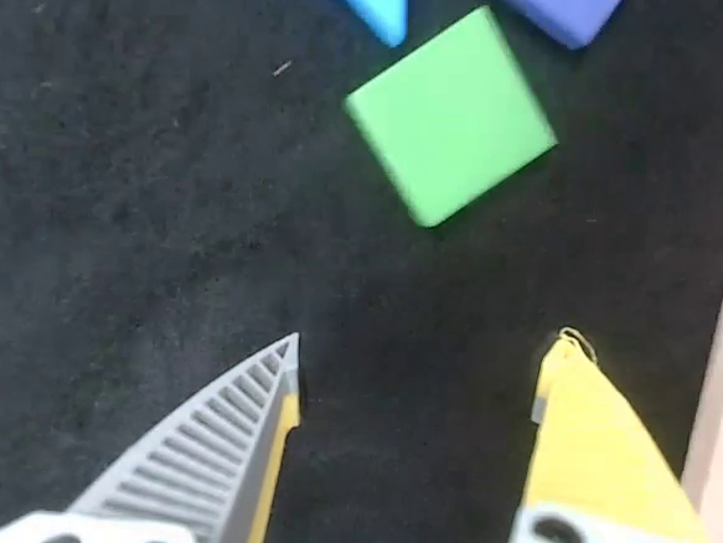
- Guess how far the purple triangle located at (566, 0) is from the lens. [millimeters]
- Relative to the camera, the purple triangle located at (566, 0) sits at a depth of 124 mm.
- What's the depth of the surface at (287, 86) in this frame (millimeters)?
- The surface at (287, 86) is at a depth of 128 mm.
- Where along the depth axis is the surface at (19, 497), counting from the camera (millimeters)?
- The surface at (19, 497) lies at roughly 141 mm from the camera.
